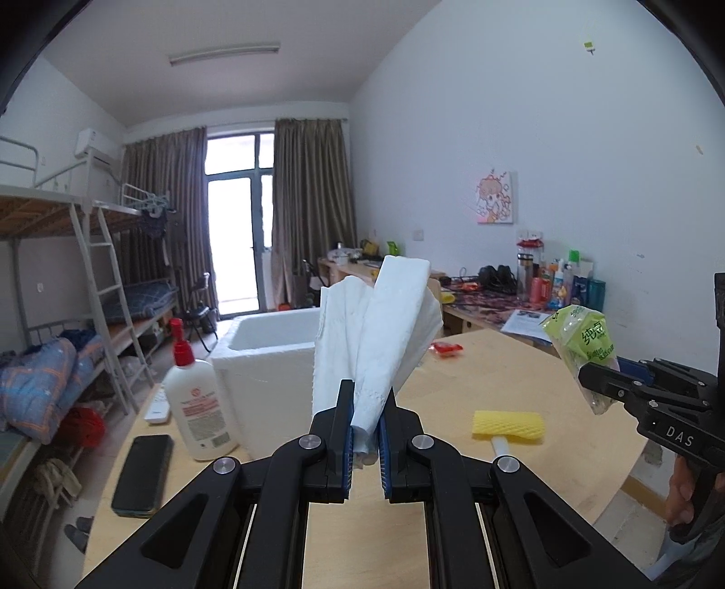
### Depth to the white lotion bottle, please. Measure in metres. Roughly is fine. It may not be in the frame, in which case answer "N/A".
The z-distance from the camera to the white lotion bottle is 0.3 meters.

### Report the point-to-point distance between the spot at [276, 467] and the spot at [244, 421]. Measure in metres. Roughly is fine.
Between the spot at [276, 467] and the spot at [244, 421], the distance is 0.3 meters.

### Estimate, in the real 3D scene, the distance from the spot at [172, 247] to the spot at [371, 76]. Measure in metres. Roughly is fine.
In the real scene, the spot at [172, 247] and the spot at [371, 76] are separated by 3.2 meters, point to point.

